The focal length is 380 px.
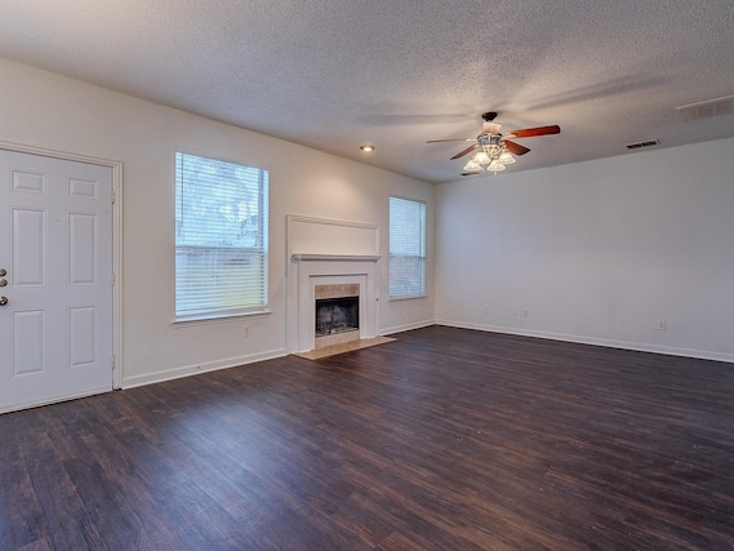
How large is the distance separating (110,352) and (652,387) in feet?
17.3

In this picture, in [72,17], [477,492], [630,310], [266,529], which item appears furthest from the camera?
[630,310]

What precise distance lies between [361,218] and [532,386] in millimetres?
3479

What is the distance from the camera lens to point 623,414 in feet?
10.2

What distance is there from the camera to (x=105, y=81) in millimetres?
3300

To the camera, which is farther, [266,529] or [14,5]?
[14,5]

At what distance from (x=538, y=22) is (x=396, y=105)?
1.52 metres

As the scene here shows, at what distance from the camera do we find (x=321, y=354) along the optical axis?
498 cm

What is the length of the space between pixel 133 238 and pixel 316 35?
254 centimetres

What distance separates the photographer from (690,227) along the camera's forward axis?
5.12 m

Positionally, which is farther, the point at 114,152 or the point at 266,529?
the point at 114,152

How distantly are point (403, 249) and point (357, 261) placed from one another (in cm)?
141

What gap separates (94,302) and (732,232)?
287 inches

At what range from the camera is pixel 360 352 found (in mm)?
5136

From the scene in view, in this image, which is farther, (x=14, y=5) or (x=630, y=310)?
(x=630, y=310)

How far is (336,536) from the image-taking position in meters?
1.68

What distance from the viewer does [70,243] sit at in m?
3.26

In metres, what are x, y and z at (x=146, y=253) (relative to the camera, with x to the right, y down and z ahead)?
(-2.21, -0.22, 3.71)

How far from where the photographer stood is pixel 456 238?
24.0ft

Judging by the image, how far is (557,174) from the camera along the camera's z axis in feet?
20.1

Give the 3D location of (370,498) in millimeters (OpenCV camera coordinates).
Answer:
(18, 1157, 1951)

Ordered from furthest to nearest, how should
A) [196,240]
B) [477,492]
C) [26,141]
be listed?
[196,240], [26,141], [477,492]

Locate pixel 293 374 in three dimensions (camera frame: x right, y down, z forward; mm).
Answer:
(-808, 1086, 4089)
